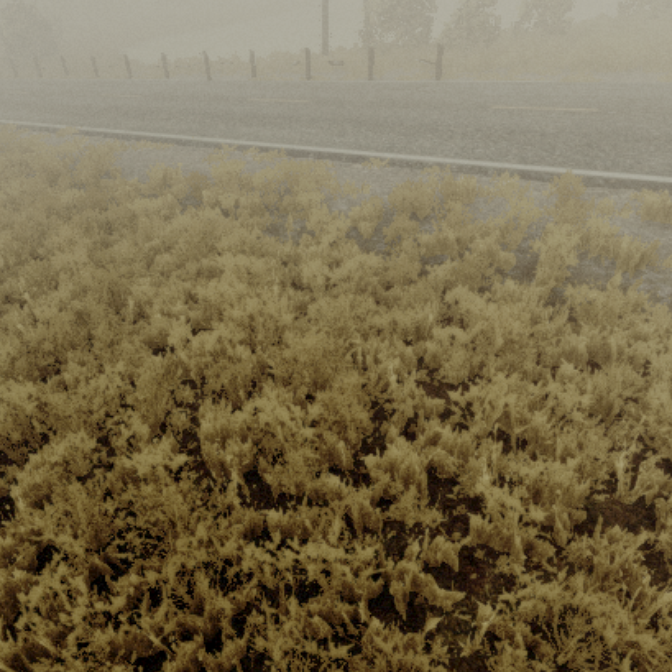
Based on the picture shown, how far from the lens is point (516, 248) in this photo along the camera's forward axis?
7656mm

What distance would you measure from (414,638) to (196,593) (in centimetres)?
143

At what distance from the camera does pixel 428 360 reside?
574 centimetres

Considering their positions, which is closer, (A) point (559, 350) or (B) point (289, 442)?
(B) point (289, 442)

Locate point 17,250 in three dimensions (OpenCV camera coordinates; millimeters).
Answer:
(-5210, -1383, 8134)

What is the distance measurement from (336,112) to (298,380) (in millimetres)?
10914

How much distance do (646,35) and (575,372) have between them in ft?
66.9

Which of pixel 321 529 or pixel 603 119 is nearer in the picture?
pixel 321 529

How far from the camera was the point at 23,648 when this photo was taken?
3.08 m

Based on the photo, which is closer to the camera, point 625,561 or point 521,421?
point 625,561

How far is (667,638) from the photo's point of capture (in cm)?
283

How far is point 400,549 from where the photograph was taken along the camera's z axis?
3930mm

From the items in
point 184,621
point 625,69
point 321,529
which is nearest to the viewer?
point 184,621

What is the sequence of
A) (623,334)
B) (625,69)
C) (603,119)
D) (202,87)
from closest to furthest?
(623,334) < (603,119) < (625,69) < (202,87)

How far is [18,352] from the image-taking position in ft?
18.7

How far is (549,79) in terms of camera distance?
55.1ft

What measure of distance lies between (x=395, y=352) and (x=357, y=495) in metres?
2.18

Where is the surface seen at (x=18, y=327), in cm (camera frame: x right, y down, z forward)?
(-398, -10, 617)

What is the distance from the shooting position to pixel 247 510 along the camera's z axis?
12.8 ft

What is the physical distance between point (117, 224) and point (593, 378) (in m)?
7.50

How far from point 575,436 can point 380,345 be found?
2.04 meters

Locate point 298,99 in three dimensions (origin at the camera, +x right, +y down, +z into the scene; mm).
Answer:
(-1219, -6886, 16028)

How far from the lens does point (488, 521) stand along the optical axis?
414 centimetres
